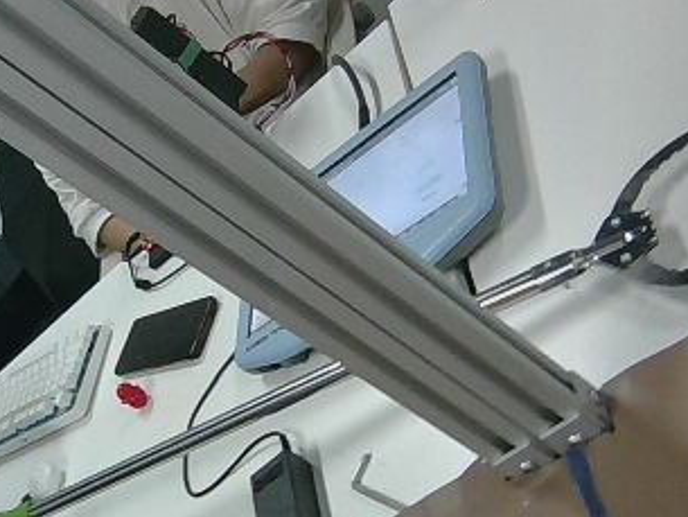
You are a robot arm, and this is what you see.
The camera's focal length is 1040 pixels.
- Point (77, 50) or point (64, 402): which one is farther away from the camera?
- Point (64, 402).
- Which is the more distant of point (174, 323) and point (522, 373)?
- Point (174, 323).
- In terms of distance to the camera, which is greater: point (519, 107) or point (605, 393)?
- Point (519, 107).
- From this vantage point, how far off is point (587, 62)? Give it in inches. A rough figure will do.
- ~34 inches.
- Length of the straight line joining point (77, 50) and point (519, 107)? Give it in inches. A rough figure will do.
- ~22 inches.
